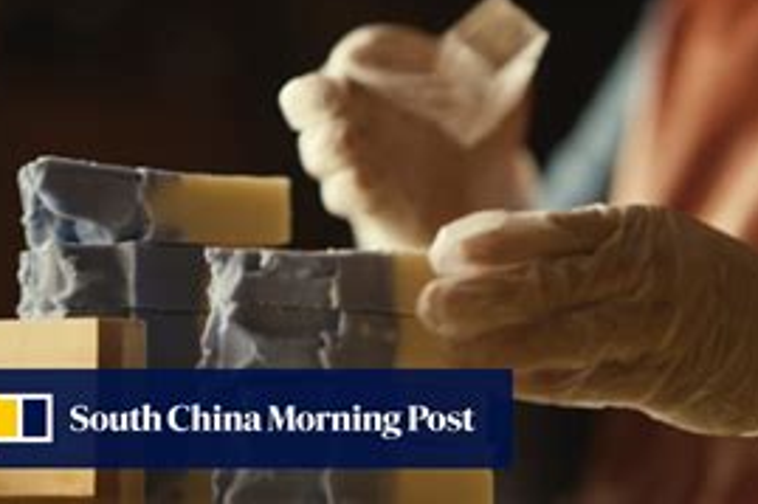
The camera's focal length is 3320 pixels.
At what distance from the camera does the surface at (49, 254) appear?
approximately 104.5 cm

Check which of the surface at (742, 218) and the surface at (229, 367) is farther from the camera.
the surface at (742, 218)

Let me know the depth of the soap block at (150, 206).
approximately 105.3 cm

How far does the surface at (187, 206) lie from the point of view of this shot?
approximately 106.4 cm

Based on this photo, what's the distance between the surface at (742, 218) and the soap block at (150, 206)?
approximately 53.0 cm

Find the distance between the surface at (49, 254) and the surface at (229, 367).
approximately 7.0 cm

